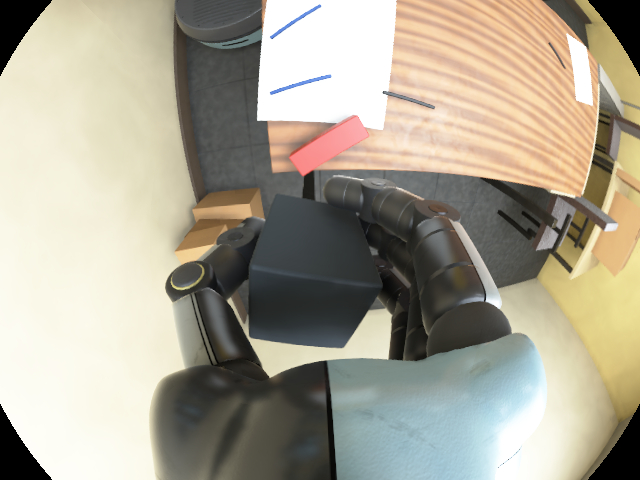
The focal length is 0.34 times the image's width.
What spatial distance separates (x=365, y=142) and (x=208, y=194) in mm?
1168

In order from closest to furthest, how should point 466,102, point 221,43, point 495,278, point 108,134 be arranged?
point 466,102 → point 108,134 → point 221,43 → point 495,278

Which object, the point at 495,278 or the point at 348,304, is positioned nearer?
the point at 348,304

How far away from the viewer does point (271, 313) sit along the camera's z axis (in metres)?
0.10

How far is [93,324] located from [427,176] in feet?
6.03

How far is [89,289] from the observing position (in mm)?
399

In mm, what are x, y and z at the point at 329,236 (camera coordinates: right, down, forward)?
(5, -2, 117)

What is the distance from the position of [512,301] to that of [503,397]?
9.824 feet

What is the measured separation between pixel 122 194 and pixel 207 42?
80.2 cm

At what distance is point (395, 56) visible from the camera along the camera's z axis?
32.2 centimetres

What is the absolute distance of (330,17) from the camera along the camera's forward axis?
0.27 m

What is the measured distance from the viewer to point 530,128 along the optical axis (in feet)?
1.22

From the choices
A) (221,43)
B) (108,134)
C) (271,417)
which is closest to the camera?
(271,417)

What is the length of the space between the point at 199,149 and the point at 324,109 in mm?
1088

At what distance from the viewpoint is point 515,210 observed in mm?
1417

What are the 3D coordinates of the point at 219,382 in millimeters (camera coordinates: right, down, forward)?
(-22, 32, 37)

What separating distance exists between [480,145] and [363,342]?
1.71m

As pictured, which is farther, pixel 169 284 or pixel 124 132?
pixel 124 132

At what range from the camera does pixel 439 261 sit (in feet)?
0.20

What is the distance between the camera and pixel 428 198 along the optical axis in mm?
1362

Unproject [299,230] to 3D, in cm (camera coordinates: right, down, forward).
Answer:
(-1.1, -0.5, 11.5)

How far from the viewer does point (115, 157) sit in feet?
1.67

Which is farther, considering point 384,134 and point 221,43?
point 221,43
